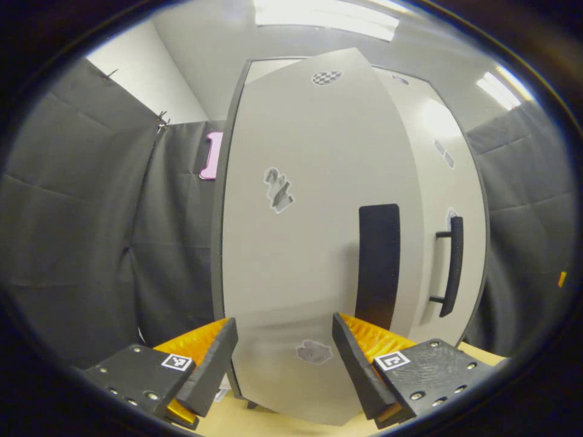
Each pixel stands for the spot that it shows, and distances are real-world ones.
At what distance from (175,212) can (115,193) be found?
0.36 meters

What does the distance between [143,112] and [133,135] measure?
0.24m

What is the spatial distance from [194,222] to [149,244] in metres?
0.29

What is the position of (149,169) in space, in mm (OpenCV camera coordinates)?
(-845, -344, 904)

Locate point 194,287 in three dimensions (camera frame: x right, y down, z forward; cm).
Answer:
(-48.5, 39.6, 82.7)

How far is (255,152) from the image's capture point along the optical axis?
279 mm

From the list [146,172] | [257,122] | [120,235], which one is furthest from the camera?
[146,172]

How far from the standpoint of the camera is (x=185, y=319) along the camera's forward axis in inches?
30.42

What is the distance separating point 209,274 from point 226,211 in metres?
0.73

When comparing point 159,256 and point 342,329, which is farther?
point 159,256

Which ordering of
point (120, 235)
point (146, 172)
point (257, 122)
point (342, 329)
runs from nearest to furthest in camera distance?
point (342, 329) < point (257, 122) < point (120, 235) < point (146, 172)

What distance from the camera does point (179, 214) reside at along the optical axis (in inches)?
35.30

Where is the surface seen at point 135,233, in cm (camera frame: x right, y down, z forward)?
(-83.1, 9.1, 79.3)

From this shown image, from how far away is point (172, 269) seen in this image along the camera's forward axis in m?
0.82

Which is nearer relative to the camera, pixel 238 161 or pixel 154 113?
pixel 238 161

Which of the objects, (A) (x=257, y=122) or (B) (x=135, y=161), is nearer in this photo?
(A) (x=257, y=122)

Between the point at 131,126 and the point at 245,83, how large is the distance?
3.042 ft

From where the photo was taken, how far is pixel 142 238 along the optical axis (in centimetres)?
80.1

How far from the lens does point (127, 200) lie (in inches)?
29.55

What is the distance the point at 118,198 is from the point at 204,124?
785 mm

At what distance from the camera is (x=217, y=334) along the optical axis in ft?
0.34

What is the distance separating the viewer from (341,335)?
0.362 feet

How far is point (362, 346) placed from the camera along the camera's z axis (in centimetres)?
8.6
